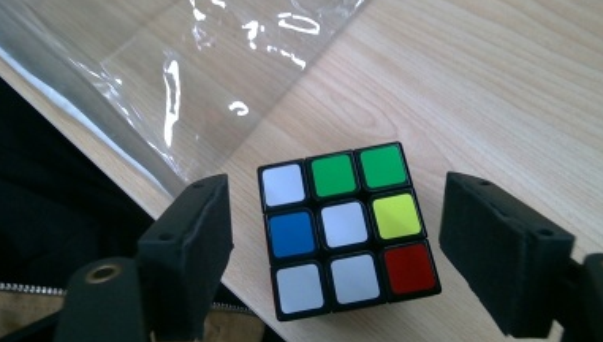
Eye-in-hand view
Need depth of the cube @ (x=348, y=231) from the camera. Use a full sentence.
From where the picture was taken, the cube @ (x=348, y=231) is about 13.4 cm away.

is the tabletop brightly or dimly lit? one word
brightly

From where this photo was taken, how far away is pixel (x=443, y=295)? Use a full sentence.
Relative to the camera, pixel (x=443, y=295) sits at a depth of 16.6 cm.

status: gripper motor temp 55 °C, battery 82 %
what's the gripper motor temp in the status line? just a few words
55 °C

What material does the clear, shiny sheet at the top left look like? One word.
plastic

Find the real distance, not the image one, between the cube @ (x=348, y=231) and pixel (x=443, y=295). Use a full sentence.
Between the cube @ (x=348, y=231) and pixel (x=443, y=295), the distance is 7.0 cm.

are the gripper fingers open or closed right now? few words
open, with a gap between them

